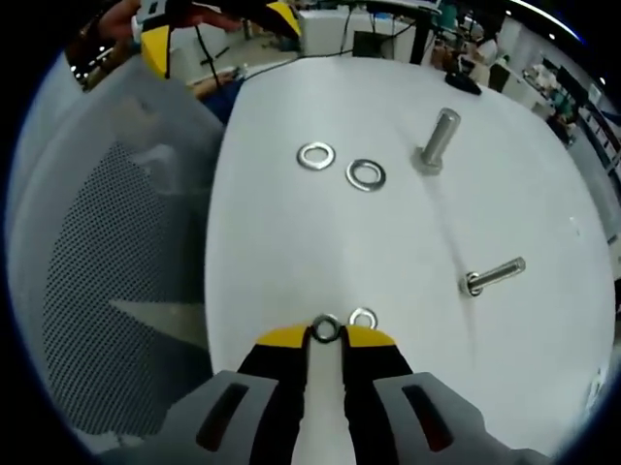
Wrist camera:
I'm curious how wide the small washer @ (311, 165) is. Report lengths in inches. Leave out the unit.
1.4

